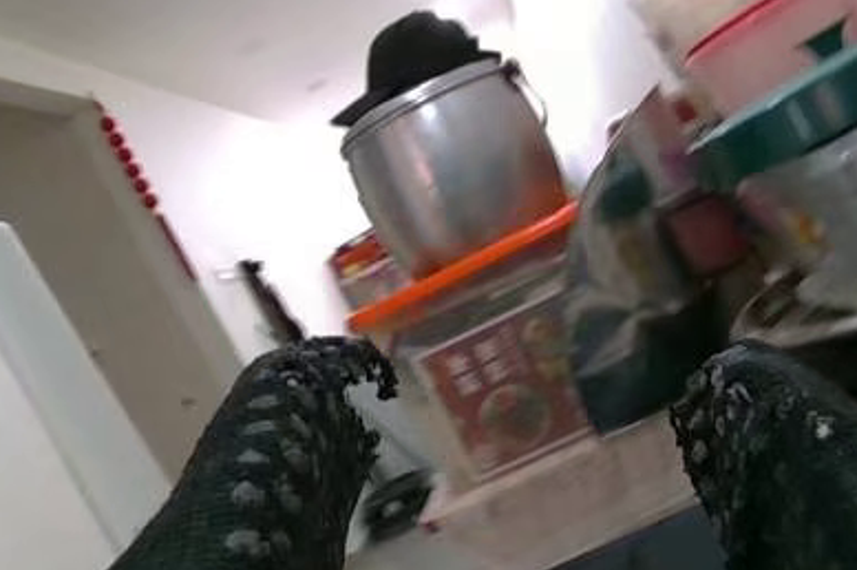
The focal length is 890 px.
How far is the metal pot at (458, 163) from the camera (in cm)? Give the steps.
Actual span ≈ 27.3 cm
Opposite edges: (365, 210), (544, 120)
Span in pixels = √((544 - 365)² + (210 - 120)²) = 200 px
Distance = focal length × actual span / span in pixels = 890 × 27.3 / 200 = 121.5 cm
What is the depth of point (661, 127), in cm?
111.2
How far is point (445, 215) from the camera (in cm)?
115.4
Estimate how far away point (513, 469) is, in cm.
114.8
